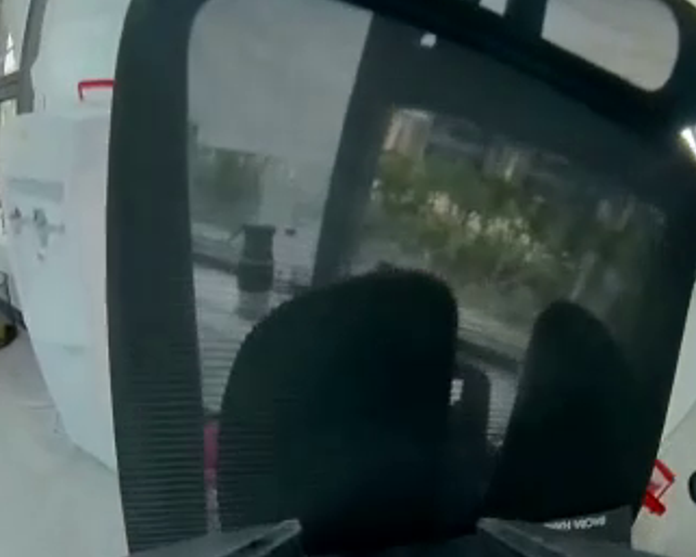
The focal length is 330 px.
Depth ordering question: the surface at column 649, row 501 in front of the surface at column 170, row 454 relative to the camera? Return a boolean. False
Can you tell me whether the surface at column 87, row 352 or the surface at column 213, row 193 is closer to the camera? The surface at column 213, row 193
Under 20 centimetres from the camera, the surface at column 146, row 176? Return a boolean. True
Could you estimate how far the surface at column 118, row 306 is from the camera? Roughly is fine. Write numbers in words. Twelve centimetres
Say the depth of the surface at column 148, row 337. Roughly is fine. Write numbers in words. Twelve centimetres
Calculate the distance from the surface at column 118, row 306 to the surface at column 170, row 454. Roughly is fine. Write numbers in words. Six centimetres
